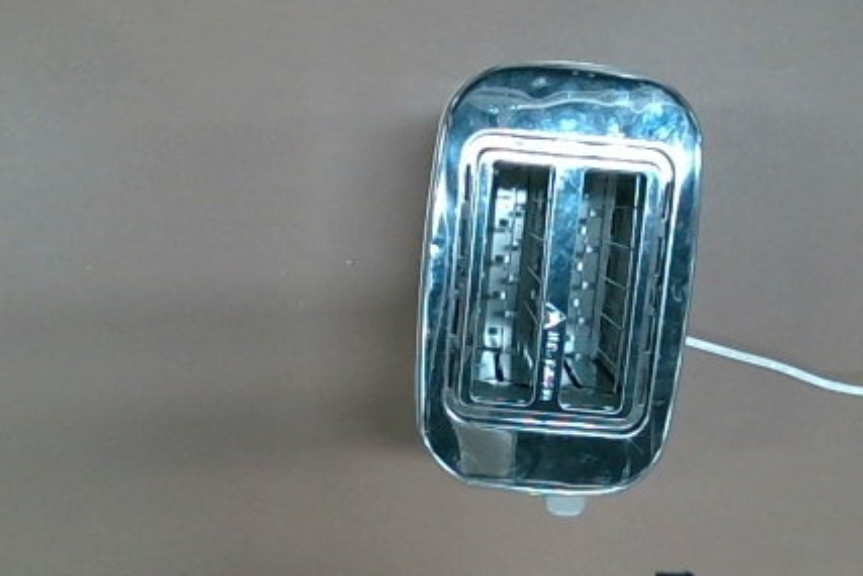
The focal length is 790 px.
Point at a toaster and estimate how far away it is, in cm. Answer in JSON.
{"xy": [564, 302], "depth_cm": 44.7}
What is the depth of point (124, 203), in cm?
61.5
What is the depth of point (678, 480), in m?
0.647
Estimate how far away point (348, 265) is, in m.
0.622
